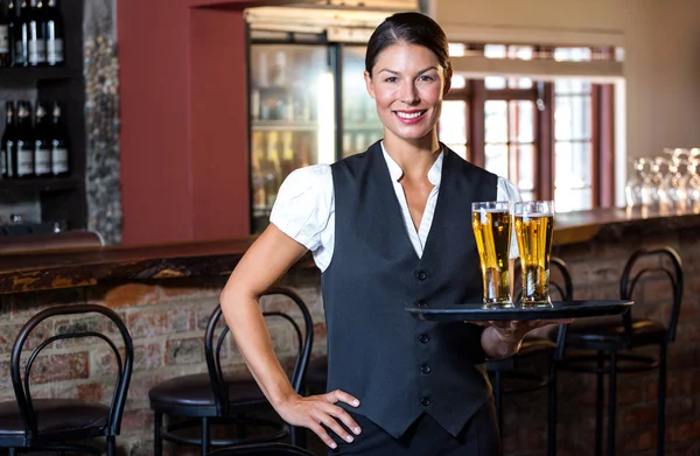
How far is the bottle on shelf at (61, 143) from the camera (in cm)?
527.0
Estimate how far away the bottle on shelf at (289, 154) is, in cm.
605.1
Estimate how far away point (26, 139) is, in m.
5.26
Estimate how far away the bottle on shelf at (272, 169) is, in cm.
599.2
